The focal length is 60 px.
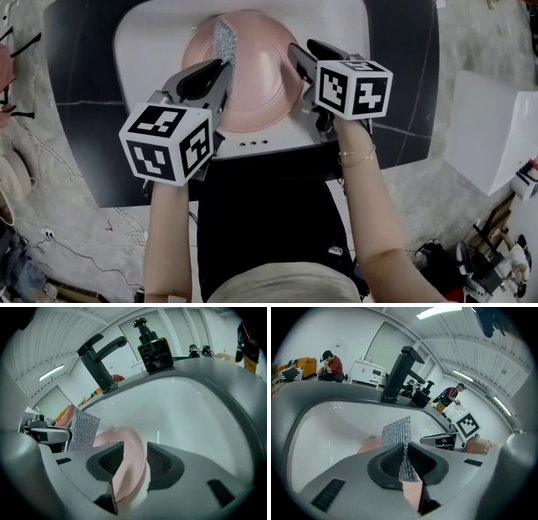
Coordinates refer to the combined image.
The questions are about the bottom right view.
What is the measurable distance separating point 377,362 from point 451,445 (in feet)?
9.677

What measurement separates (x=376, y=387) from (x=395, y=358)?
1450 mm

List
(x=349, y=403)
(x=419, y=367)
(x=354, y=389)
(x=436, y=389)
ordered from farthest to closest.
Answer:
(x=436, y=389)
(x=419, y=367)
(x=354, y=389)
(x=349, y=403)

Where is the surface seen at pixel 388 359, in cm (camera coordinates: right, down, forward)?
(-64.4, -216.5, 201.1)

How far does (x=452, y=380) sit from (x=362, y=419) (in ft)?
16.845

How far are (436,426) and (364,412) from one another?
1.032 ft

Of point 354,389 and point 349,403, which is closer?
point 349,403

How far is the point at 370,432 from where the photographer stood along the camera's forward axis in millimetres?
190

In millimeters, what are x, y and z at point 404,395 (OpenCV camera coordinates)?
(-10, -549, 1836)

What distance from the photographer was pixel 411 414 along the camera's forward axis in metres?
0.281

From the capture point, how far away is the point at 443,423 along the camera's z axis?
11.81 inches

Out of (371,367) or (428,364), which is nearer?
(371,367)

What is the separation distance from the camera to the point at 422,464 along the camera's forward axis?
74 millimetres

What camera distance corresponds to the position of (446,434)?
6.79 inches

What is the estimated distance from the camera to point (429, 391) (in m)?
0.296

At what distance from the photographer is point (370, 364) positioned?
1464 millimetres

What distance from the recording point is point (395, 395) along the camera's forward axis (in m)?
0.218

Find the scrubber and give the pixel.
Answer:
[397,430]
